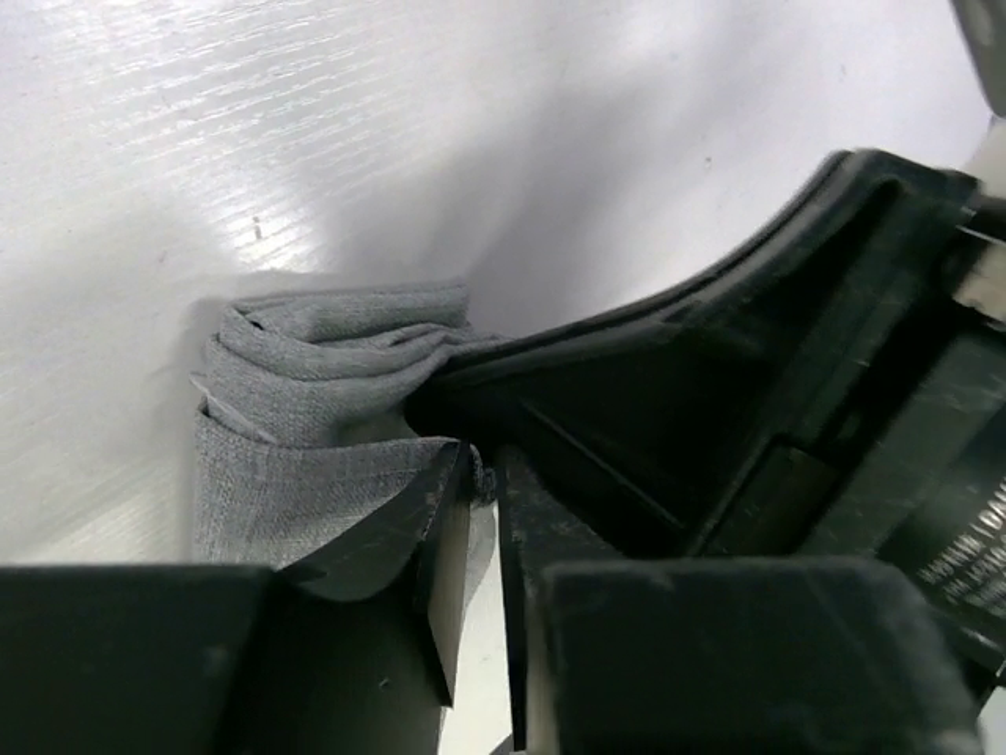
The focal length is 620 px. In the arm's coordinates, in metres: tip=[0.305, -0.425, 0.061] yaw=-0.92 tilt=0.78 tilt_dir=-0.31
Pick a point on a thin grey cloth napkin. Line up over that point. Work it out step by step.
Thin grey cloth napkin: at (305, 444)
Where the gripper would land: (394, 389)
Error right in the picture ~ -0.034 m
Error up in the picture ~ 0.006 m (measured in the arm's xy plane; from this camera angle, the point appears below the landing spot)
Picture right, in the arm's axes = (cos(yaw), sin(yaw)) = (cos(-0.92), sin(-0.92)) = (0.606, -0.796)
Picture up, in the arm's axes = (-sin(yaw), cos(yaw)) = (0.796, 0.606)
Move = error right * picture right + error up * picture up = -0.034 * (0.606, -0.796) + 0.006 * (0.796, 0.606) = (-0.016, 0.031) m
Goal = tip + move = (0.305, -0.425) + (-0.016, 0.031) = (0.289, -0.394) m
Distance to move = sqrt((-0.016)**2 + 0.031**2) = 0.035 m
Lined up to begin with (within 0.02 m)? 0.035 >= 0.02, so no
